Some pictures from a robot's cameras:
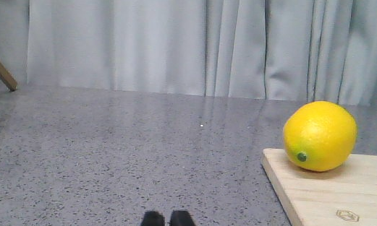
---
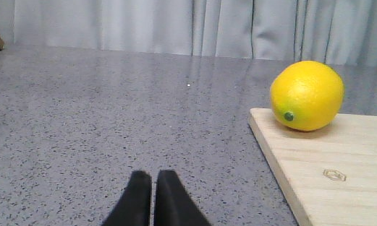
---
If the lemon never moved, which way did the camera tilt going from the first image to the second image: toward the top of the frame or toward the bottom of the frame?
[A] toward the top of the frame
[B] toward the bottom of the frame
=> [B]
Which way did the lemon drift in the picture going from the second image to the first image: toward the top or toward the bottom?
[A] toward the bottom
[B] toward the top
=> [A]
